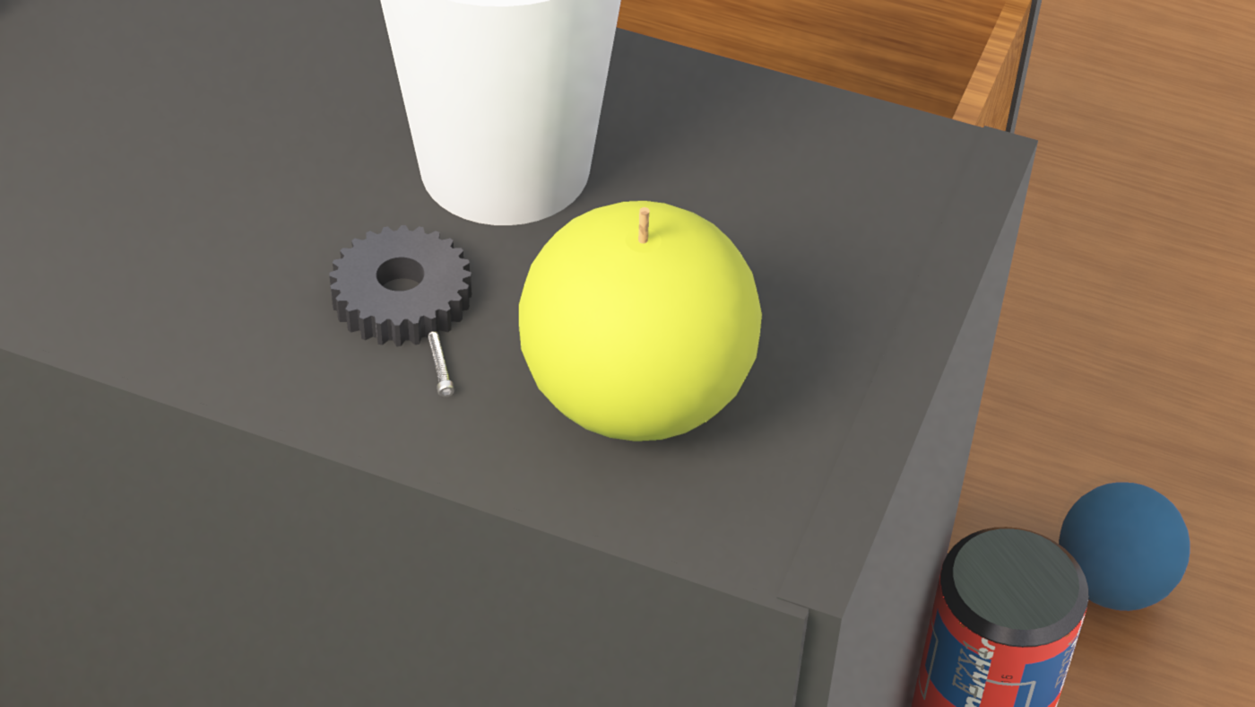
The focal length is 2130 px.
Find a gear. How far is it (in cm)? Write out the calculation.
Location: (403, 307)
Endpoints: (331, 293), (471, 279)
Size in the image = sqrt((471 - 331)^2 + (293 - 279)^2) = 141 px
Physical size: about 3.9 cm
Distance from the camera = focal length * physical size / size in the image = 2130 * 3.9 / 141 = 58.9 cm
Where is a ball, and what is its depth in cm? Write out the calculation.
Location: (1127, 545)
Endpoints: (1097, 487), (1159, 601)
Size in the image = sqrt((1159 - 1097)^2 + (601 - 487)^2) = 130 px
Physical size: about 5.4 cm
Distance from the camera = focal length * physical size / size in the image = 2130 * 5.4 / 130 = 88.5 cm
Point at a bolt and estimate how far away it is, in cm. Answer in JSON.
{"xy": [440, 366], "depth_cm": 58.0}
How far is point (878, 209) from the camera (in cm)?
63.3
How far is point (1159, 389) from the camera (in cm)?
100.8
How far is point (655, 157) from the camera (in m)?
0.646
